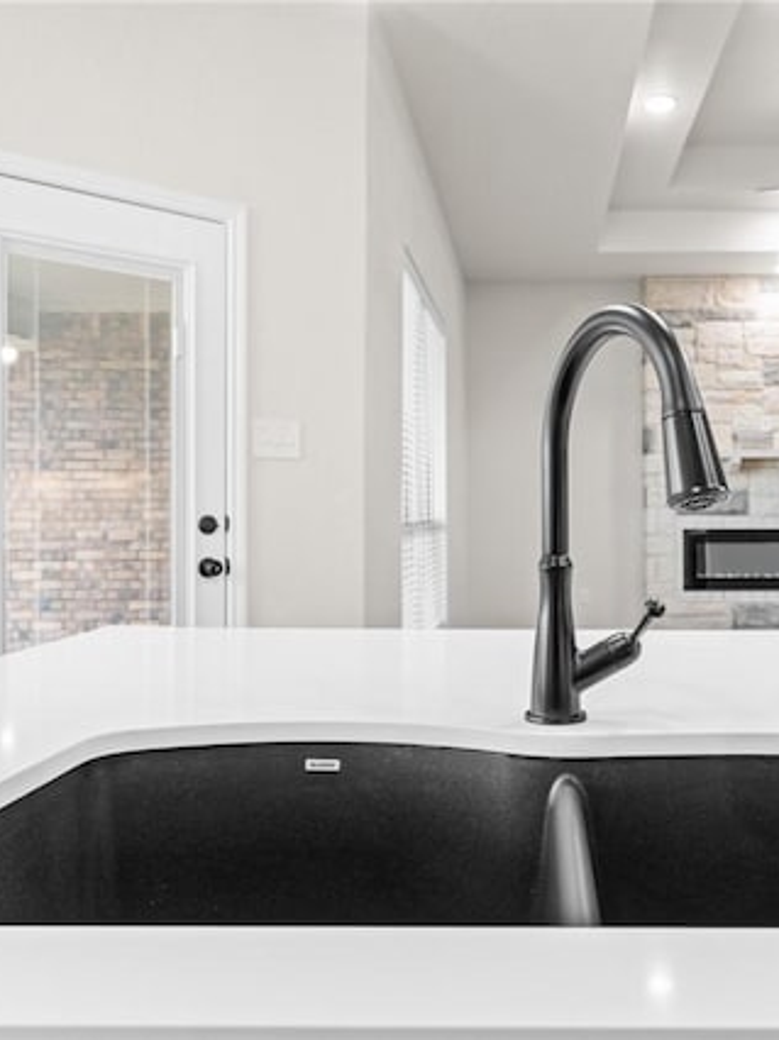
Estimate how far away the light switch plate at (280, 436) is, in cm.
294.3
